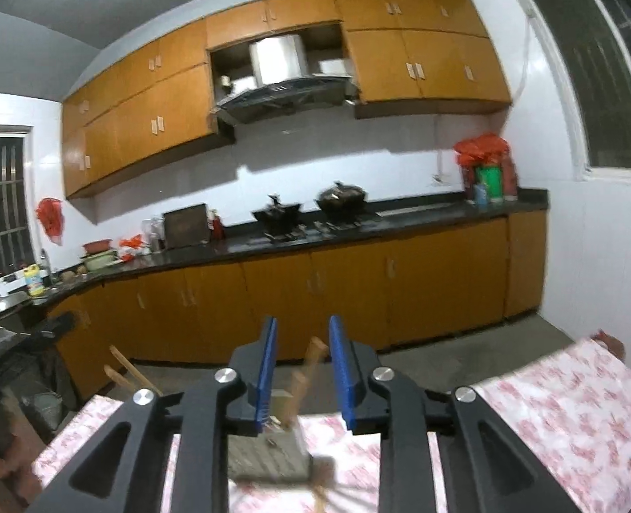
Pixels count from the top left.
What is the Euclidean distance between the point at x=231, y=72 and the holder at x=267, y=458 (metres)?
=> about 2.24 m
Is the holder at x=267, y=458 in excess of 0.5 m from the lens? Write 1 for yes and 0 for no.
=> 0
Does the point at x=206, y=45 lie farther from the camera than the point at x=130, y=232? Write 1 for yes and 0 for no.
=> 0
